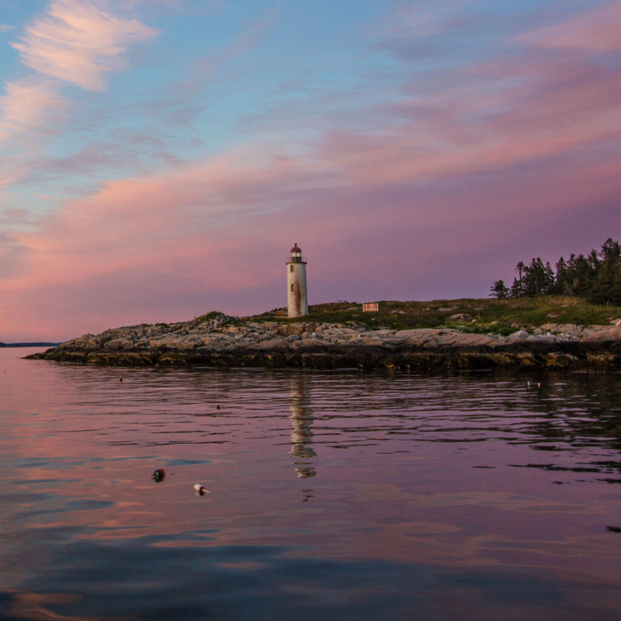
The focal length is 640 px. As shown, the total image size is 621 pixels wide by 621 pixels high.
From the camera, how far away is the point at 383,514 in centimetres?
984

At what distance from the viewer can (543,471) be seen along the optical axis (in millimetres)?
12875

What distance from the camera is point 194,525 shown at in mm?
9438

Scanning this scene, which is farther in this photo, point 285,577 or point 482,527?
point 482,527

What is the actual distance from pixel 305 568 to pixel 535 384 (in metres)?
28.3

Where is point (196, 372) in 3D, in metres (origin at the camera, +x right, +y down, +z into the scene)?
(-8.81, 4.77, 49.97)

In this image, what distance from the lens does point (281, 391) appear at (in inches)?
1271

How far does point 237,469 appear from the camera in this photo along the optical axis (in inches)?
529

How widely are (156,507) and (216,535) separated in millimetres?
1996

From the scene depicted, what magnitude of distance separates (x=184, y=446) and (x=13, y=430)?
7.25 m

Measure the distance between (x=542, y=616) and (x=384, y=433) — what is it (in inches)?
468

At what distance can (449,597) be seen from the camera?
6754mm

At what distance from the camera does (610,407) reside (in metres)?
23.4

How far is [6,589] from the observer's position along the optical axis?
712 centimetres

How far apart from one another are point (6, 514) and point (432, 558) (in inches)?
264

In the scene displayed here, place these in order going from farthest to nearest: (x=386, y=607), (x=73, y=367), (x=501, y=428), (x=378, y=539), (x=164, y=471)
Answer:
1. (x=73, y=367)
2. (x=501, y=428)
3. (x=164, y=471)
4. (x=378, y=539)
5. (x=386, y=607)

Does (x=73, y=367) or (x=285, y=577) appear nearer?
(x=285, y=577)

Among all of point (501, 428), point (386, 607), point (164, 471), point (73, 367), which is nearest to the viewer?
point (386, 607)

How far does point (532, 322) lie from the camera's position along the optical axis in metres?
65.1

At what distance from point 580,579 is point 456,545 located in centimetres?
163

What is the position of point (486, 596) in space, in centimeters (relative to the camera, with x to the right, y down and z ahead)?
(184, 300, 677)

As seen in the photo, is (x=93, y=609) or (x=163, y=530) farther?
(x=163, y=530)

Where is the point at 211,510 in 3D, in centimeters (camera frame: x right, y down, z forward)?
(-156, 317, 1024)
